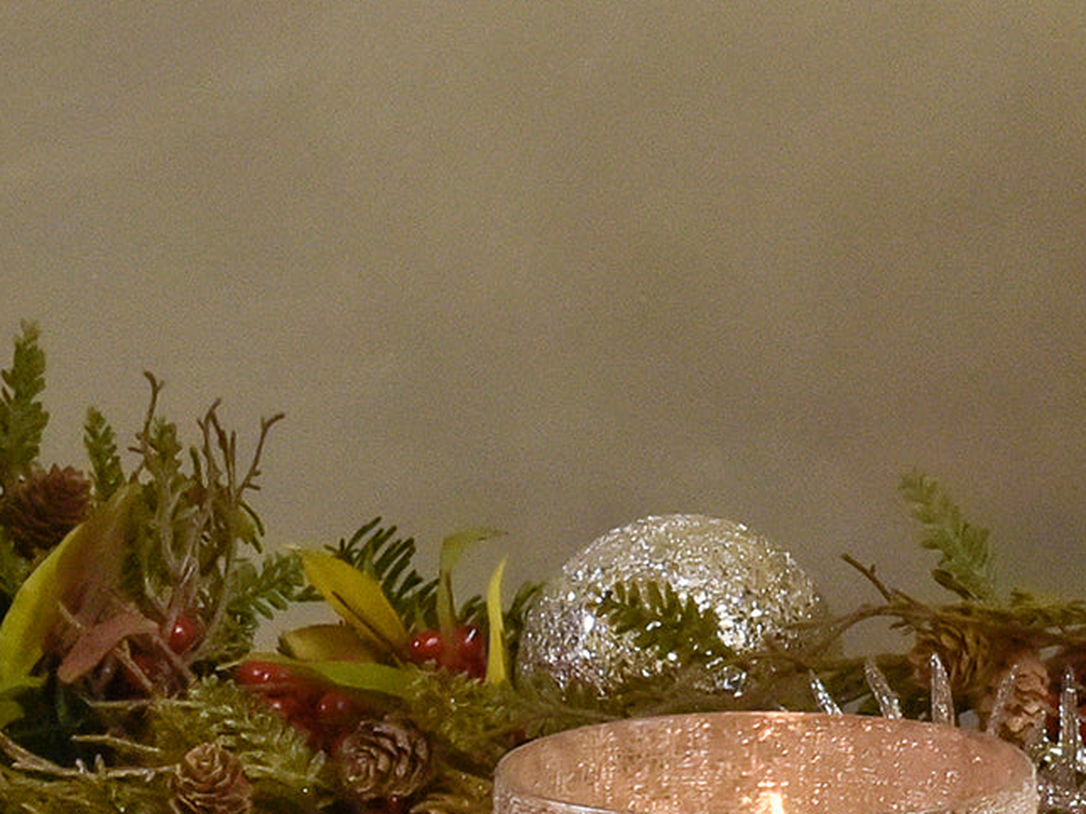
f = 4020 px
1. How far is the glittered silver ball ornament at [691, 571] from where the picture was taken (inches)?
Somewhere near 47.5 in.
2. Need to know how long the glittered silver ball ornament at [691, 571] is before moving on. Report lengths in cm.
8.7 cm.
